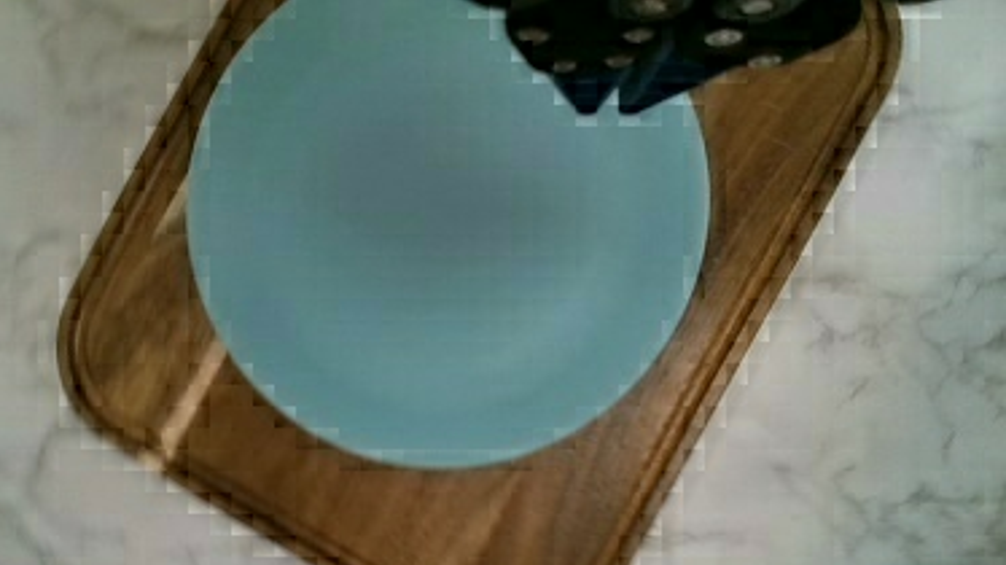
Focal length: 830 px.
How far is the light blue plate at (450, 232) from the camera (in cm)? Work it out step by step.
Real span ~ 25.0 cm
Edge pixels: (201, 133), (666, 343)
Span in pixels = sqrt((666 - 201)**2 + (343 - 133)**2) = 510 px
Distance = focal length * real span / span in pixels = 830 * 25.0 / 510 = 40.7 cm
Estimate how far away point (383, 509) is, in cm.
41.7
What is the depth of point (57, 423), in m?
0.450
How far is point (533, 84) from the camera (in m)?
0.414
